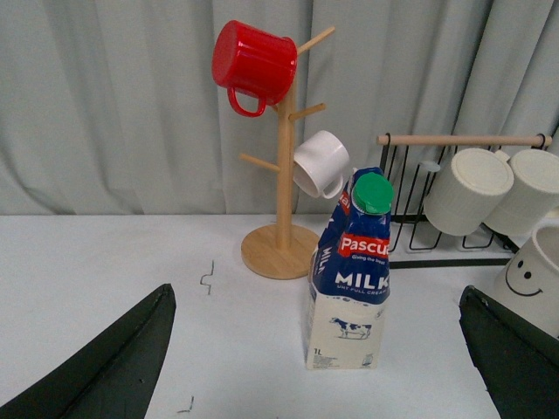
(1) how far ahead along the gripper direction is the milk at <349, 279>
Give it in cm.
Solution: 13.9 cm
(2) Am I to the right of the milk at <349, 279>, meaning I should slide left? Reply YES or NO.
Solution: NO
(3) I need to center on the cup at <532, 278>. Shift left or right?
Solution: right
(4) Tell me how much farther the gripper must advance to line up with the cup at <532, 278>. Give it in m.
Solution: 0.200 m
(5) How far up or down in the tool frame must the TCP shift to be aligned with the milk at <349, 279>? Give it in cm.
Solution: down 11.6 cm
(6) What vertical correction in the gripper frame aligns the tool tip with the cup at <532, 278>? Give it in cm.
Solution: down 16.6 cm
